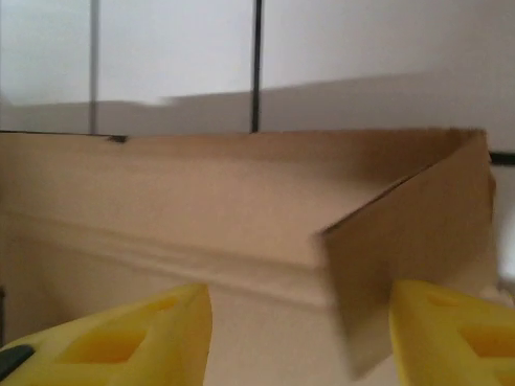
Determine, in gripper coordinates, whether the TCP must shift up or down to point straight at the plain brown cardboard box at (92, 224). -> down
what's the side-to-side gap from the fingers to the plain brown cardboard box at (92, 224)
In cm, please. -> left: 10
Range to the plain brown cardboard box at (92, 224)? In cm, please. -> 21
